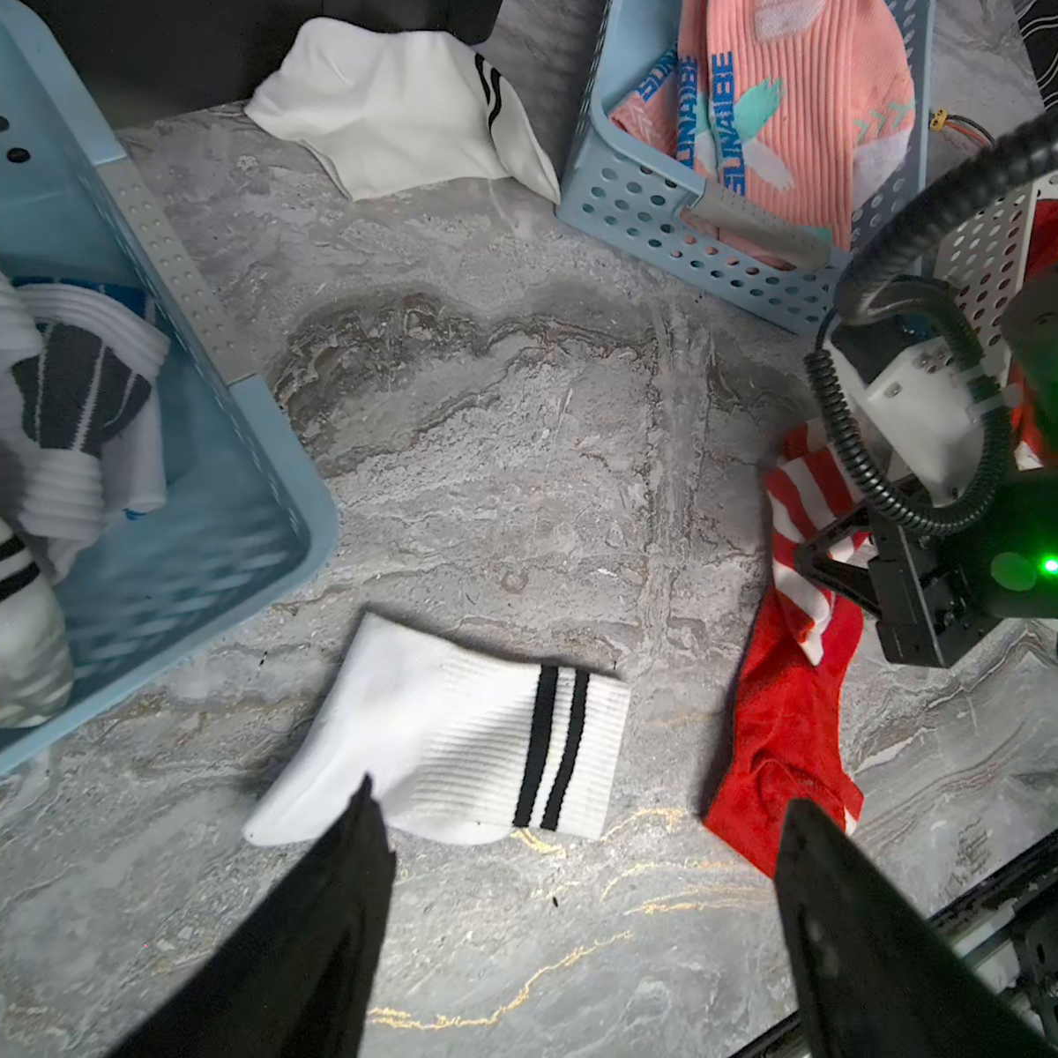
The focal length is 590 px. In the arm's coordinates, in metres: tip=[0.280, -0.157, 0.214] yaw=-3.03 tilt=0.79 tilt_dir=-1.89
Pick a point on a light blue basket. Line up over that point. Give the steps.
Light blue basket: pixel (184, 570)
Going straight down, the gripper lands at: (424, 719)
Offset right in the image ≈ -0.100 m
Offset up in the image ≈ 0.059 m
Image right, in the arm's axes = (cos(yaw), sin(yaw)) = (cos(-3.03), sin(-3.03)) = (-0.994, -0.111)
Image up, in the arm's axes = (-sin(yaw), cos(yaw)) = (0.111, -0.994)
Move = offset right × image right + offset up × image up = -0.100 × (-0.994, -0.111) + 0.059 × (0.111, -0.994) = (0.106, -0.048) m
Target = tip + move = (0.280, -0.157) + (0.106, -0.048) = (0.386, -0.205) m
Length of the move = √(0.106² + (-0.048)²) = 0.116 m
Lined up already (within 0.02 m)? 0.116 ≥ 0.02, so no
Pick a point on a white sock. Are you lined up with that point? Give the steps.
White sock: pixel (455, 725)
Going straight down, the gripper lands at: (424, 719)
Offset right in the image ≈ 0.015 m
Offset up in the image ≈ -0.004 m
Image right, in the arm's axes = (cos(yaw), sin(yaw)) = (cos(-3.03), sin(-3.03)) = (-0.994, -0.111)
Image up, in the arm's axes = (-sin(yaw), cos(yaw)) = (0.111, -0.994)
Move = offset right × image right + offset up × image up = 0.015 × (-0.994, -0.111) + (-0.004) × (0.111, -0.994) = (-0.015, 0.002) m
Target = tip + move = (0.280, -0.157) + (-0.015, 0.002) = (0.265, -0.155) m
Length of the move = √((-0.015)² + 0.002²) = 0.015 m
Lined up (within 0.02 m)? 0.015 < 0.02, so yes
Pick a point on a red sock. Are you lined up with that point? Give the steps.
Red sock: pixel (808, 626)
Going straight down, the gripper lands at: (424, 719)
Offset right in the image ≈ 0.212 m
Offset up in the image ≈ 0.041 m
Image right, in the arm's axes = (cos(yaw), sin(yaw)) = (cos(-3.03), sin(-3.03)) = (-0.994, -0.111)
Image up, in the arm's axes = (-sin(yaw), cos(yaw)) = (0.111, -0.994)
Move = offset right × image right + offset up × image up = 0.212 × (-0.994, -0.111) + 0.041 × (0.111, -0.994) = (-0.206, -0.064) m
Target = tip + move = (0.280, -0.157) + (-0.206, -0.064) = (0.074, -0.221) m
Length of the move = √((-0.206)² + (-0.064)²) = 0.216 m
Lined up (within 0.02 m)? 0.216 ≥ 0.02, so no
